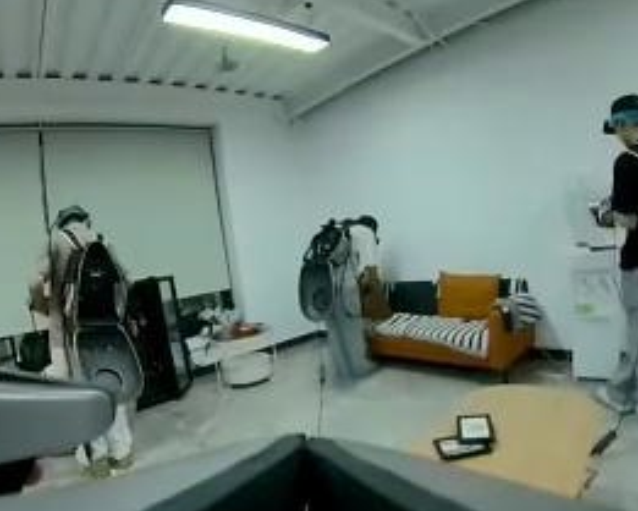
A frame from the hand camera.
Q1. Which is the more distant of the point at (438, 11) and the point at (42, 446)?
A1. point at (438, 11)

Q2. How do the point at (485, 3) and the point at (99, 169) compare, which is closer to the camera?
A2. point at (485, 3)

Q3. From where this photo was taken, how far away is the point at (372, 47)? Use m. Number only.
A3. 3.26

